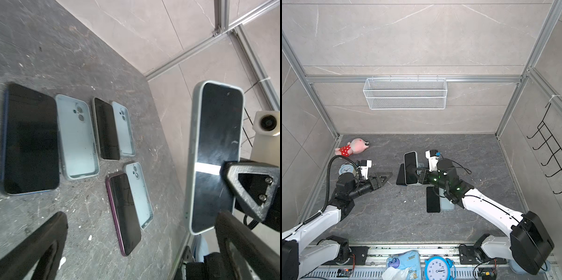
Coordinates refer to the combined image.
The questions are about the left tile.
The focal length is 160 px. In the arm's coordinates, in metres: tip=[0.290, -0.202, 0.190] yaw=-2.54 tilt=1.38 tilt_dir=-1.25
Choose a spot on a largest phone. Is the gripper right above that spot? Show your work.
Largest phone: pixel (31, 140)
Going straight down, the gripper lands at: (3, 256)
Error right in the picture: about -0.035 m (measured parallel to the ground, though from here the point appears right of the landing spot)
Error up in the picture: about 0.120 m
Picture right, in the arm's axes = (cos(yaw), sin(yaw)) = (cos(-2.54), sin(-2.54)) = (-0.824, -0.566)
Picture up, in the arm's axes = (-sin(yaw), cos(yaw)) = (0.566, -0.824)
Move = error right * picture right + error up * picture up = -0.035 * (-0.824, -0.566) + 0.120 * (0.566, -0.824) = (0.097, -0.079) m
Target = tip + move = (0.290, -0.202) + (0.097, -0.079) = (0.387, -0.281) m
Distance to move = sqrt(0.097^2 + (-0.079)^2) = 0.125 m
Lined up (within 0.02 m)? 0.125 >= 0.02, so no
